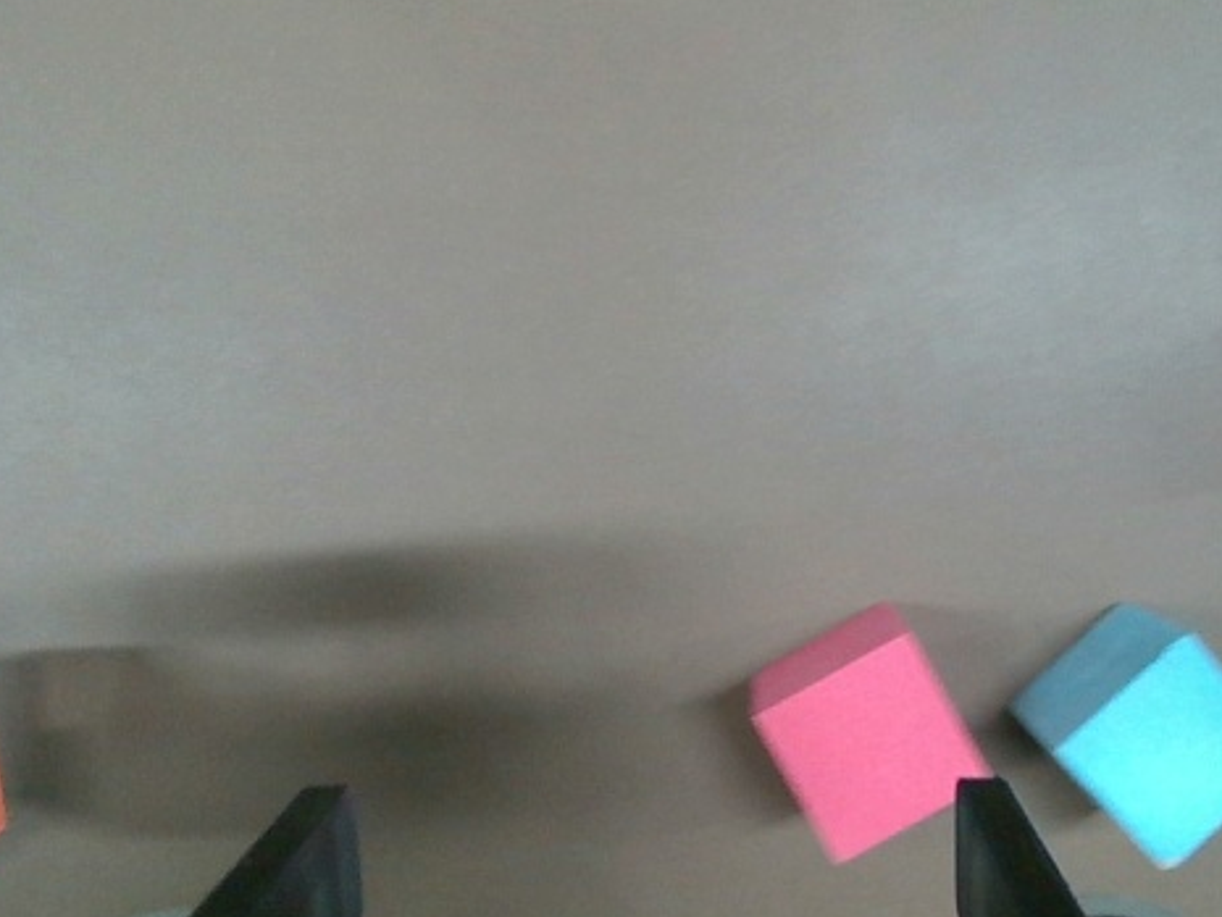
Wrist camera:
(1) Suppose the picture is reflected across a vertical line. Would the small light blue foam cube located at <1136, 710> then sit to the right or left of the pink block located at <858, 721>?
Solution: Left.
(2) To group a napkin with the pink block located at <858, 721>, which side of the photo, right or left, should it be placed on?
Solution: Right.
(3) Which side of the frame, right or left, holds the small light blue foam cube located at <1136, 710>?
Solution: Right.
